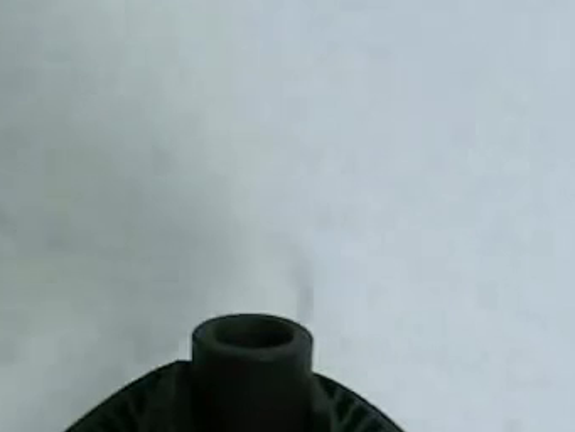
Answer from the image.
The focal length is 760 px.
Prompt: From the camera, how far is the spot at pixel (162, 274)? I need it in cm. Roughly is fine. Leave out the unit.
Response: 15

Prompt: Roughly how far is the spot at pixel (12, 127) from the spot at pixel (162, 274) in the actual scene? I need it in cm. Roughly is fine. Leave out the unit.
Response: 4

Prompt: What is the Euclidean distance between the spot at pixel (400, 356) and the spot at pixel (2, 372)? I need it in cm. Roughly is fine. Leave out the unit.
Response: 8

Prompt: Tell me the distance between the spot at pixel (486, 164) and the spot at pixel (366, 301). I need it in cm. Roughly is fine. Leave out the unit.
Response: 4

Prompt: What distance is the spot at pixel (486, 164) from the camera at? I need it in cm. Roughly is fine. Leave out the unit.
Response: 15

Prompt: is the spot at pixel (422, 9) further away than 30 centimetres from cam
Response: No

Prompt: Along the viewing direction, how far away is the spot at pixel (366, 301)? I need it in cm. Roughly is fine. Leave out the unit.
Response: 16

